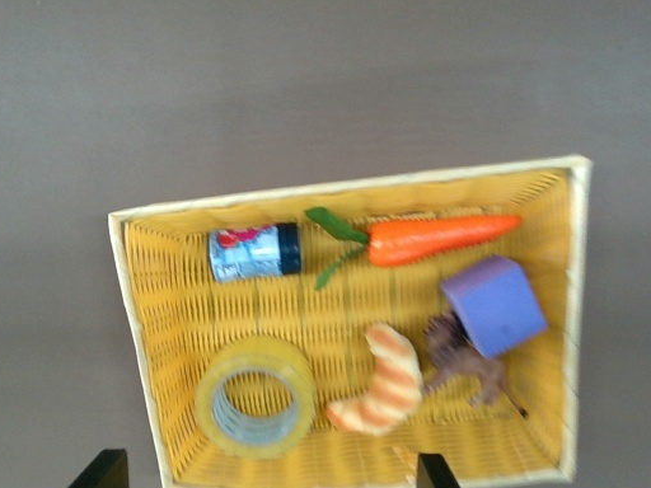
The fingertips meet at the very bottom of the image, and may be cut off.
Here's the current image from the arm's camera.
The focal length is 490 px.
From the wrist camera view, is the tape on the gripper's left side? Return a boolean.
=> true
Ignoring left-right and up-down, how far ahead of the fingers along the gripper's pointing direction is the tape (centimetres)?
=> approx. 30.6 centimeters
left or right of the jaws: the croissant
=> right
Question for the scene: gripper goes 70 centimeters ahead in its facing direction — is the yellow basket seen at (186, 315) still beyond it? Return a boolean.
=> false
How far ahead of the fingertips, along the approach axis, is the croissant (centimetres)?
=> approx. 29.3 centimeters
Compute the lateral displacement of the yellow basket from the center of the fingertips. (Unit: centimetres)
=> left 10.9 centimeters
